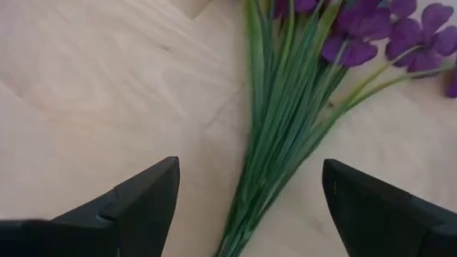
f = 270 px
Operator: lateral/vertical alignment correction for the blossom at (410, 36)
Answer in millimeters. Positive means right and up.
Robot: 99, 48
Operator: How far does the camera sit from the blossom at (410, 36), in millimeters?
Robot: 158
